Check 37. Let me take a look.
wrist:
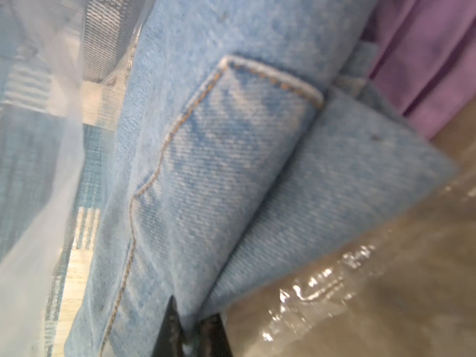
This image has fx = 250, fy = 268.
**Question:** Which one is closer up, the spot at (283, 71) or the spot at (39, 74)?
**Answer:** spot at (283, 71)

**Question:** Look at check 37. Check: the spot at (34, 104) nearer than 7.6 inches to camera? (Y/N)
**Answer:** N

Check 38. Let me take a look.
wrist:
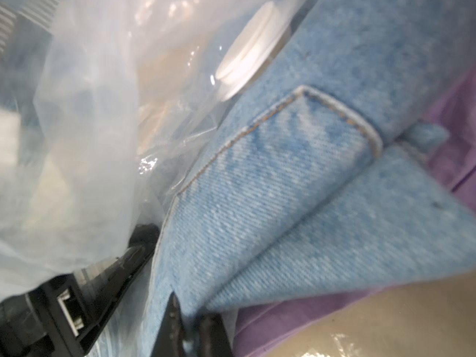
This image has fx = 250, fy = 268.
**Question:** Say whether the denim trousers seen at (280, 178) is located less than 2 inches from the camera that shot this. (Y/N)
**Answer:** N

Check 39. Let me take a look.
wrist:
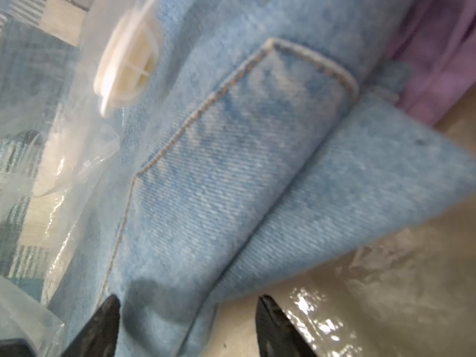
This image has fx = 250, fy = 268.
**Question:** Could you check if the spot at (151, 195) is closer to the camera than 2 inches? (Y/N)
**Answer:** N

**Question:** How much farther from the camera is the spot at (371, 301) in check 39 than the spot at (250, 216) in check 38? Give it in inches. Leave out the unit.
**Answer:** 1.5

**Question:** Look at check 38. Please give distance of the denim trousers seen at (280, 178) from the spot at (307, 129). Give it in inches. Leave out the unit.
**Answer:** 0.6

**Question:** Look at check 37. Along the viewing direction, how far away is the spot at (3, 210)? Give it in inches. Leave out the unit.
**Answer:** 13.2

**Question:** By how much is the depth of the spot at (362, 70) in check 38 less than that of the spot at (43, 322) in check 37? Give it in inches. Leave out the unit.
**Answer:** 11.0

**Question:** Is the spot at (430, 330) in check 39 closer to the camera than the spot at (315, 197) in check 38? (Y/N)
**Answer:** N

